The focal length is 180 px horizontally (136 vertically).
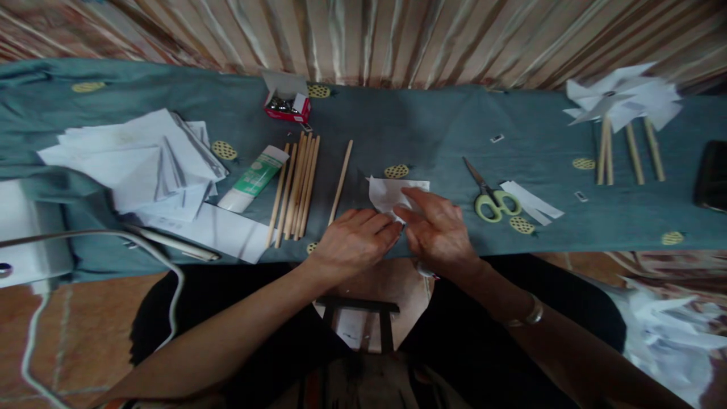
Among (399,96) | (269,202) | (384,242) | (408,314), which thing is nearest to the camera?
(384,242)

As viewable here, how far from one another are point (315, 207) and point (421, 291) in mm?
649

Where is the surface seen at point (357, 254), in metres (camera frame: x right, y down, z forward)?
(0.000, 0.059, 0.177)

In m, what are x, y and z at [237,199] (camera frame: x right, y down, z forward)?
(-0.150, -0.016, 0.227)

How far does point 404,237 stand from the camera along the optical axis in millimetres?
252

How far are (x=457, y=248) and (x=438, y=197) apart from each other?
0.078 m

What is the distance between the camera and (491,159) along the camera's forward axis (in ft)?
0.939

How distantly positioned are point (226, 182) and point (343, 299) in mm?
646

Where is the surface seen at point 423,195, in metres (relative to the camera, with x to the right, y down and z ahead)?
(0.080, -0.022, 0.218)

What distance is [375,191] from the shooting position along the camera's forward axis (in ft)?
0.806

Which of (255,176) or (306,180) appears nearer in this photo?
(255,176)

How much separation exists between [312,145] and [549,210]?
0.377 meters

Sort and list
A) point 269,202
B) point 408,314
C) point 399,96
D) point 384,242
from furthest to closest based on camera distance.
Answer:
point 408,314 → point 399,96 → point 269,202 → point 384,242

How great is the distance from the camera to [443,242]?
19.2 centimetres

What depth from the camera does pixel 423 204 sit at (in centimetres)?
21.4

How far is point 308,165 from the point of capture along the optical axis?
0.839 ft

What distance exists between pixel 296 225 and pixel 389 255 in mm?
136

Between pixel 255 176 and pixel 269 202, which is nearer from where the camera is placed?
pixel 255 176

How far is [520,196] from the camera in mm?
278

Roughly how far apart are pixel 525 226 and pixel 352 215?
265mm

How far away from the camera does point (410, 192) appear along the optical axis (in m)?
0.229

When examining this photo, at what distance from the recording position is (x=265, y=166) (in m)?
0.225

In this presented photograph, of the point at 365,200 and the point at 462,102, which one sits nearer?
the point at 365,200
